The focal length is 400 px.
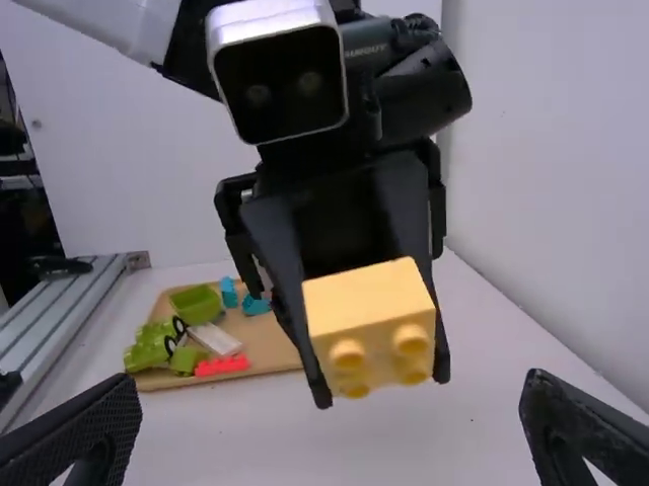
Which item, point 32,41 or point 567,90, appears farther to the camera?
point 32,41

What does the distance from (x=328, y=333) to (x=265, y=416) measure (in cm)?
38.1

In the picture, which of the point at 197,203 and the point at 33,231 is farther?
the point at 33,231

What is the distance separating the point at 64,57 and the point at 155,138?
0.19 metres

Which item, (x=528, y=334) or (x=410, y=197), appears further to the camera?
(x=528, y=334)

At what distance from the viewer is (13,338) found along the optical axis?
542 millimetres

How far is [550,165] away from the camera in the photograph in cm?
54.7

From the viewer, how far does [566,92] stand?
503mm

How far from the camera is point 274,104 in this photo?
5.45 inches

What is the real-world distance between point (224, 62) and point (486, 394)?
0.45m

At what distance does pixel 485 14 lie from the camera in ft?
2.14

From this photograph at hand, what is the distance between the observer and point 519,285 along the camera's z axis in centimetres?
64.4

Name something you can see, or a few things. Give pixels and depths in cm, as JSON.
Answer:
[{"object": "block", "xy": [374, 322], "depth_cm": 10.1}]

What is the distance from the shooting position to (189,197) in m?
0.79

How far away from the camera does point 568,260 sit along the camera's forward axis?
532mm

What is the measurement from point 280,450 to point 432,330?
13.83 inches

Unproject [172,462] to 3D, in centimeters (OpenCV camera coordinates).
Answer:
(-15.1, 21.2, 38.9)

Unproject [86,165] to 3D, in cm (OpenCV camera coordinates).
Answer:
(-45.0, -15.5, 74.2)
